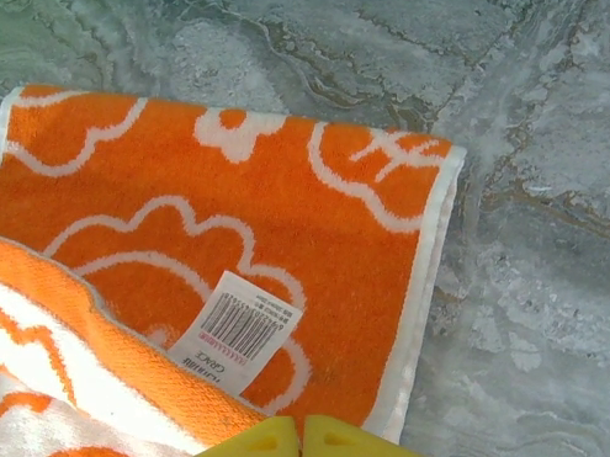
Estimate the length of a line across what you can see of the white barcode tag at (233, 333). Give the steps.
Physical span ~ 3.9 cm
Endpoints: (202, 311), (269, 359)
Span in the image = sqrt((269 - 202)**2 + (359 - 311)**2) = 82 px
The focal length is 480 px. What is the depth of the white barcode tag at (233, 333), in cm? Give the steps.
Distance from the camera = focal length * physical span / span in the image = 480 * 3.9 / 82 = 22.8 cm
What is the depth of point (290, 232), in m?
0.231
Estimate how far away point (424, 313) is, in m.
0.213
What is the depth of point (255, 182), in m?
0.239
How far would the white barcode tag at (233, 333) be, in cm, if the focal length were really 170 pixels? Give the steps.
Distance from the camera = focal length * physical span / span in the image = 170 * 3.9 / 82 = 8.1 cm
